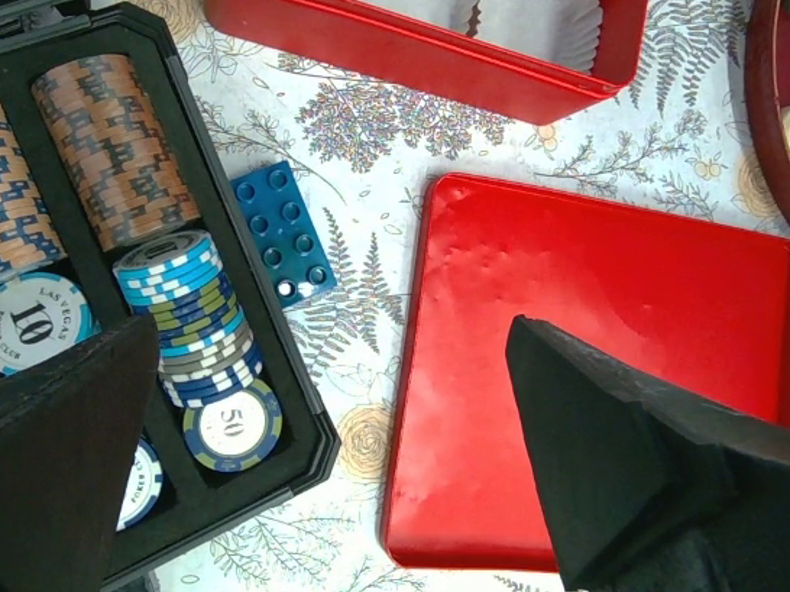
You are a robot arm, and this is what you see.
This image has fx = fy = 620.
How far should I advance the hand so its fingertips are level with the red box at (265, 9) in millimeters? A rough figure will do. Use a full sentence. The remaining forward travel before the fingers are even with the red box at (265, 9) is 171mm.
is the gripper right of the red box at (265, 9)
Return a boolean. True
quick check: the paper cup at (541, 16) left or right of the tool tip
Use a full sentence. To center on the paper cup at (541, 16), the arm must translate right.
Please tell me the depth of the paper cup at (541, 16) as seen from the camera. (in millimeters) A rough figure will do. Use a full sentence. From where the picture was taken, the paper cup at (541, 16) is about 340mm away.
